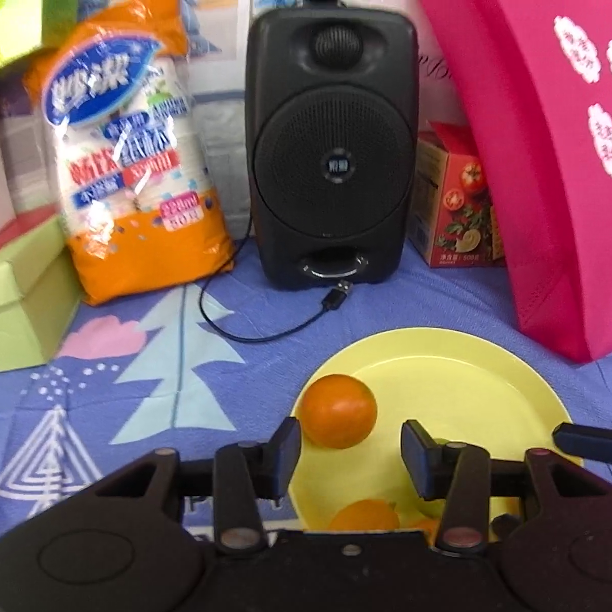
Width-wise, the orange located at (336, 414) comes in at 4.3 cm.
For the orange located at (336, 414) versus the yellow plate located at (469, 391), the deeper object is the yellow plate.
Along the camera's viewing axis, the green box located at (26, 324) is 20.7 cm out.
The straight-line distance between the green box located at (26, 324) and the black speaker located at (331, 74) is 28.3 cm.
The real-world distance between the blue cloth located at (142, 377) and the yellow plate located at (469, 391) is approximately 23.2 cm.
